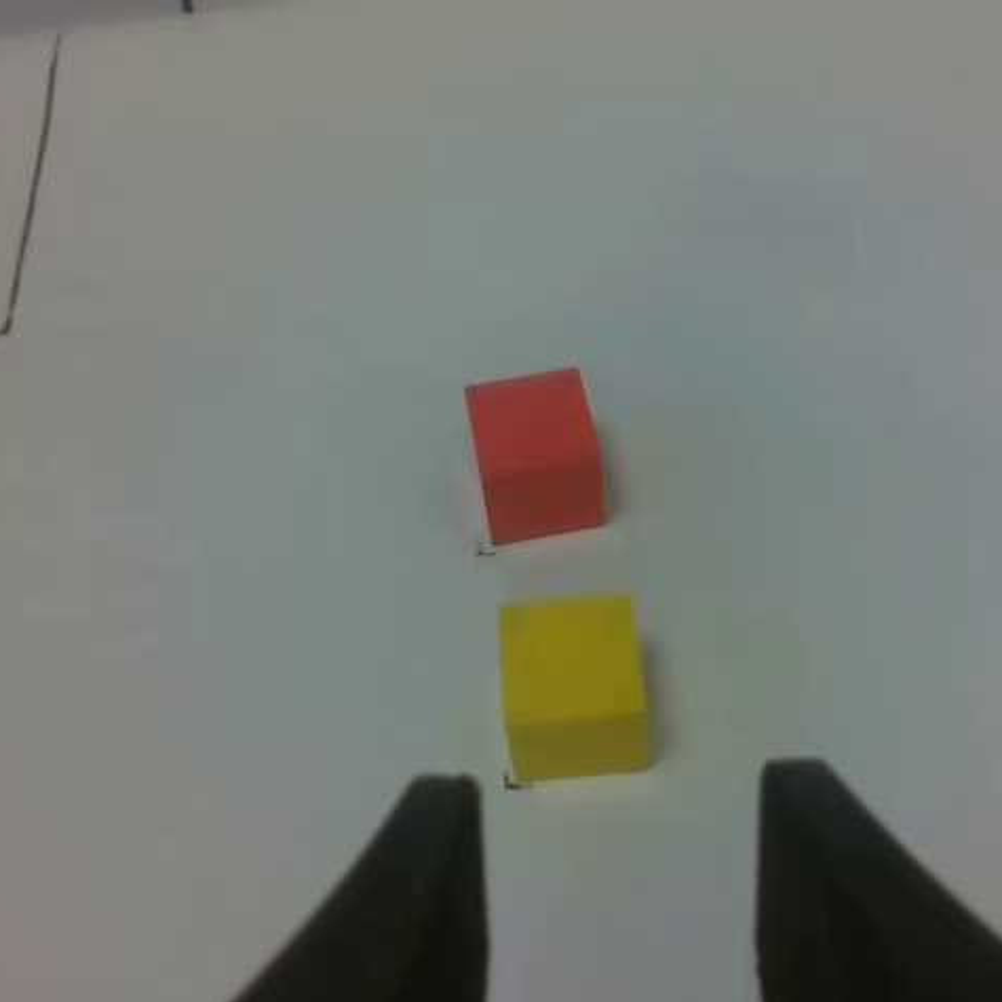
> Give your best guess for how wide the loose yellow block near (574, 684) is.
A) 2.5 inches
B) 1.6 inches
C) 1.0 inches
B
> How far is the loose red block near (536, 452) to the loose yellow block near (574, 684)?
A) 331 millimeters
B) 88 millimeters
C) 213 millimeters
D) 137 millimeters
B
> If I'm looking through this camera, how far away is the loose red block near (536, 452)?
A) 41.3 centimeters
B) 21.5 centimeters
A
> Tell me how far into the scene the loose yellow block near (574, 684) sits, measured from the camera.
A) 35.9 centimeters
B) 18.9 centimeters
A
